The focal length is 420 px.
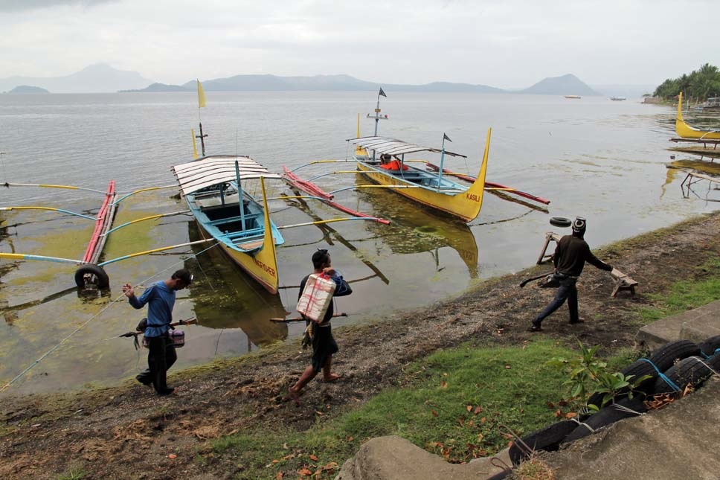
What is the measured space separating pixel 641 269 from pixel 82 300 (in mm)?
13420

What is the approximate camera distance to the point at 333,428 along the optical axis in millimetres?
4883

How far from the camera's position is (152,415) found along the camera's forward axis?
5.54 meters

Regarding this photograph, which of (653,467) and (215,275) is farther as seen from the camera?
(215,275)

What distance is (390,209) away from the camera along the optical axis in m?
18.2

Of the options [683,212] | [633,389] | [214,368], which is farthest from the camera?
[683,212]

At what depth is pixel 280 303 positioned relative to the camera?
393 inches

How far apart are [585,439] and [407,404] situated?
229 centimetres

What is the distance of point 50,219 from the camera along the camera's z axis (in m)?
17.4

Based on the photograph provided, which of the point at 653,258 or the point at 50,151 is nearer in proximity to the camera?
the point at 653,258

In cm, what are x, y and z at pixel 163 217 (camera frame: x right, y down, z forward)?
(-813, -92, 1745)

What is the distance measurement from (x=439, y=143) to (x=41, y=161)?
32610 millimetres

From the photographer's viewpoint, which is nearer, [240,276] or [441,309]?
[441,309]

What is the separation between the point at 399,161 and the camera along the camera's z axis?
1942 cm

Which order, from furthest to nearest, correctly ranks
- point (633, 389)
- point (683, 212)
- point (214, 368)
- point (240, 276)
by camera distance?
point (683, 212), point (240, 276), point (214, 368), point (633, 389)

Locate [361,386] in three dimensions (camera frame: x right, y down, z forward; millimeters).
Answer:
(16, 2046, 5895)

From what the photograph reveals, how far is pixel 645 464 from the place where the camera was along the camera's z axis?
9.55 ft

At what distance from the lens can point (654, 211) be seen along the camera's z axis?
17078 millimetres

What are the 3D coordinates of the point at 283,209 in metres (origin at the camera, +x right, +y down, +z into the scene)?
(-3.48, -1.38, 19.08)

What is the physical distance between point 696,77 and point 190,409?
342 feet

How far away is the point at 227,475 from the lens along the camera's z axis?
167 inches

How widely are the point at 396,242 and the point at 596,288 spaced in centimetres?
655

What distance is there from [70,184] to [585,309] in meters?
27.0
